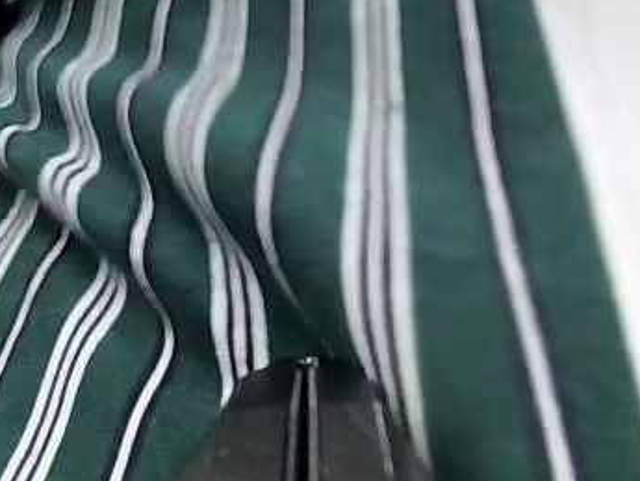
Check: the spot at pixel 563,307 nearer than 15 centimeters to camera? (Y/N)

Y

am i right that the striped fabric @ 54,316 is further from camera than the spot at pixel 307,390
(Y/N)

Y

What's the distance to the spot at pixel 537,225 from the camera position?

Around 10.5 centimeters

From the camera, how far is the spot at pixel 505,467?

Around 8.2 centimeters

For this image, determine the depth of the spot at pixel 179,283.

Around 11.5 centimeters

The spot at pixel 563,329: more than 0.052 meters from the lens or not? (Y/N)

Y

